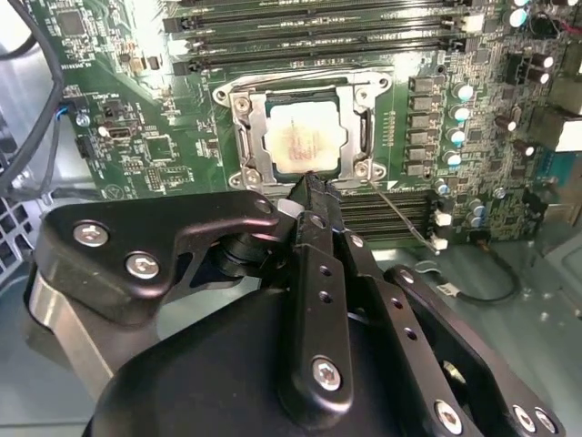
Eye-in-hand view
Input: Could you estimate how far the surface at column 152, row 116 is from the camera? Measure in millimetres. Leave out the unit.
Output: 218
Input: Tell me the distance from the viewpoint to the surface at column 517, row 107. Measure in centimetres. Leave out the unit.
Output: 20.9
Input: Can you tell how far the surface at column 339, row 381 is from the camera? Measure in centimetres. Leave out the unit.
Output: 6.2
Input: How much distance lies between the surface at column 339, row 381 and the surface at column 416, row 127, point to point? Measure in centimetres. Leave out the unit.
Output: 18.3
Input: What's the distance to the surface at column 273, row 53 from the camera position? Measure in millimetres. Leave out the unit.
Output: 196
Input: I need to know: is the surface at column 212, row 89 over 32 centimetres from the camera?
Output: No.
